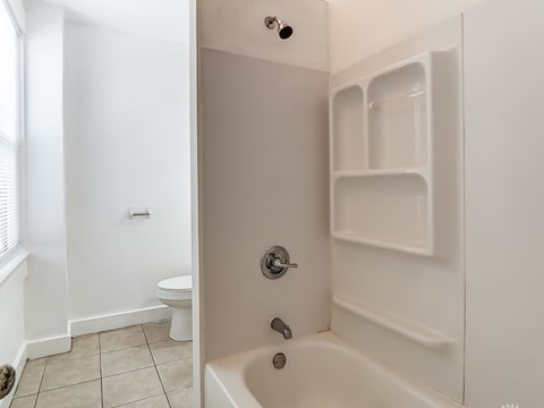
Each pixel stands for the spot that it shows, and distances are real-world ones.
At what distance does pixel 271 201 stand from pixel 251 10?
35.5 inches

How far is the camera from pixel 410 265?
50.4 inches

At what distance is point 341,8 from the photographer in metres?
1.58

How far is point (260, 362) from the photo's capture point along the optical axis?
146 cm

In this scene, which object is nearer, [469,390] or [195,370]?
[469,390]

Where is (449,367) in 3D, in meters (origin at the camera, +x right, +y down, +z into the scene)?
(0.62, 0.58, 1.17)

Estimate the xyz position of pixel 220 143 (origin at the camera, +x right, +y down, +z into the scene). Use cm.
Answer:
(-24, -28, 140)

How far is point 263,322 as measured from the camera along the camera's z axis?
1.53 metres

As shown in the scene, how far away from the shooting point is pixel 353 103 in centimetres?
150

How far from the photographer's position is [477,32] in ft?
3.41

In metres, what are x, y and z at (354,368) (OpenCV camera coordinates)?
(0.37, 0.75, 1.48)

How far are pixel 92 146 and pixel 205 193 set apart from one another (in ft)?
5.89

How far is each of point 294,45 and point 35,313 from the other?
2.57m

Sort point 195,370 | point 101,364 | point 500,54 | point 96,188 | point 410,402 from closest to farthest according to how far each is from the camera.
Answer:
1. point 500,54
2. point 410,402
3. point 195,370
4. point 101,364
5. point 96,188

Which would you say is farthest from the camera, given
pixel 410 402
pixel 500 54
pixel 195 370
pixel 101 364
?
pixel 101 364

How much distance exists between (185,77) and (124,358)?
247cm

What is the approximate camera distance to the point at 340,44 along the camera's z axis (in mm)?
1586

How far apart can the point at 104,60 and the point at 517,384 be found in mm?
3253

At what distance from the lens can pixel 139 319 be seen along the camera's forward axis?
9.34 feet

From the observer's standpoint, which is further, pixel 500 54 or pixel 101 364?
pixel 101 364

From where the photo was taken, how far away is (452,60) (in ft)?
3.64

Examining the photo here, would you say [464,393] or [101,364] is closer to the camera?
[464,393]

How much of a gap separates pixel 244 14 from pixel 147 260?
226 centimetres
